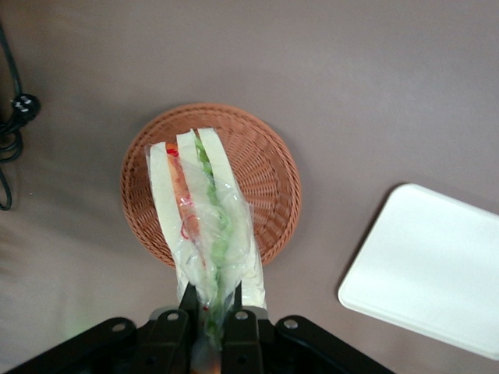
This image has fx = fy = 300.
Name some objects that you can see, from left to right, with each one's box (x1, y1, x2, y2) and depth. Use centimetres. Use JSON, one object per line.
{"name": "black cable", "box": [0, 23, 40, 210], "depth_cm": 49.4}
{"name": "brown wicker basket", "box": [121, 103, 301, 266], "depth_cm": 51.0}
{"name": "white tray", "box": [338, 185, 499, 360], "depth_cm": 55.1}

